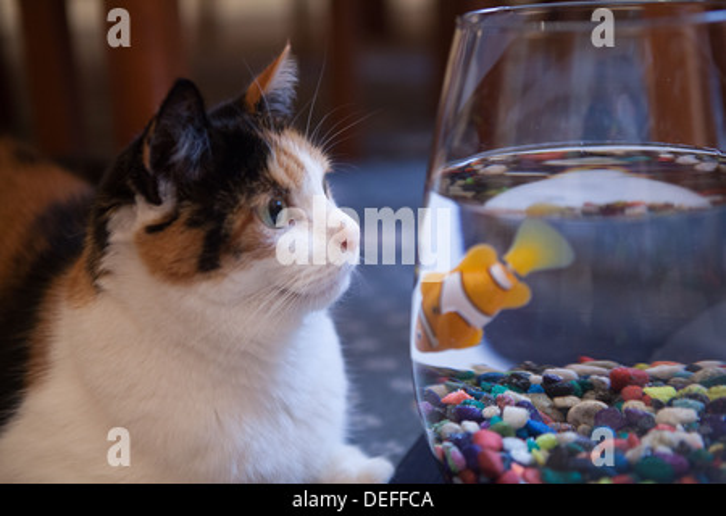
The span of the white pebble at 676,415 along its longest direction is 0.7 inches.
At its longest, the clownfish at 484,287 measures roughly 2.9 inches.
